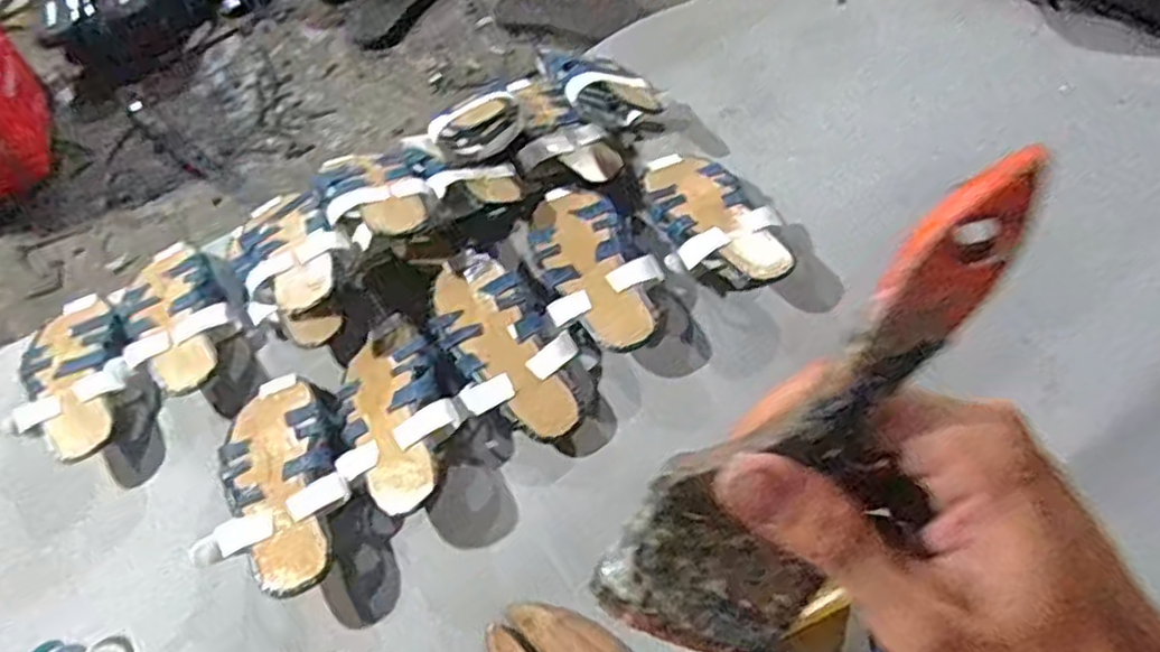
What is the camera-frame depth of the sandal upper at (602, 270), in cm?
80.2
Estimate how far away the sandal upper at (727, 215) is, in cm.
81.5
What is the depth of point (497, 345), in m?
0.75
